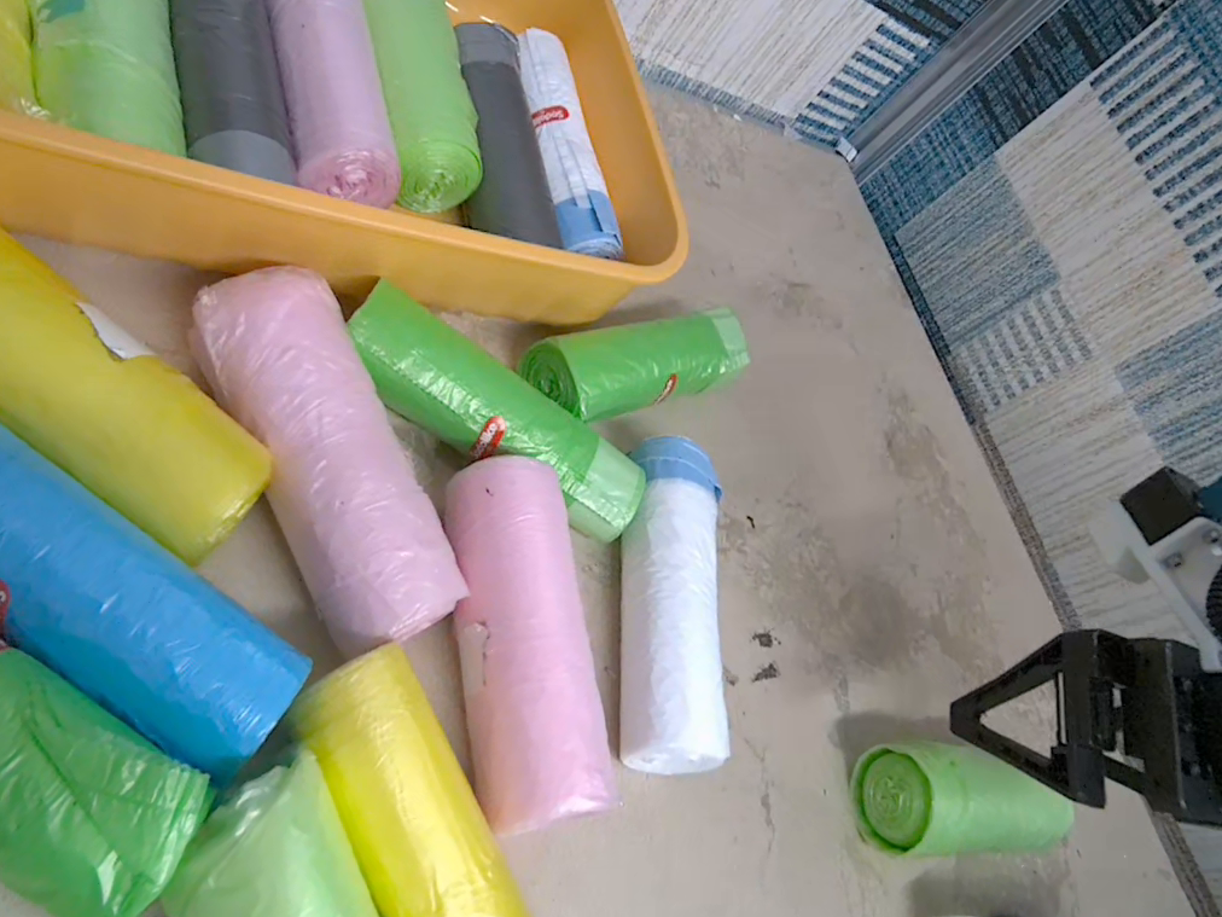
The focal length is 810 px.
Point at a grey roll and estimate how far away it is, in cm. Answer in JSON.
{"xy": [232, 97], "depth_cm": 31.2}
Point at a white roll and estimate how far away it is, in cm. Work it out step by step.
Pixel: (675, 685)
Edge pixels: (674, 437), (674, 773)
Size in pixels = 773 - 437 = 336 px
Physical size: about 14.6 cm
Distance from the camera = focal length * physical size / size in pixels = 810 * 14.6 / 336 = 35.2 cm
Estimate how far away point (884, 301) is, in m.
0.679
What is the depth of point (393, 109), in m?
0.375
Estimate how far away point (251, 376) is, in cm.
28.3
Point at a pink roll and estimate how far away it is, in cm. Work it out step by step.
Pixel: (280, 364)
Edge pixels: (240, 275), (413, 634)
Size in pixels = sqrt((413 - 240)^2 + (634 - 275)^2) = 399 px
Physical size: about 13.4 cm
Distance from the camera = focal length * physical size / size in pixels = 810 * 13.4 / 399 = 27.2 cm
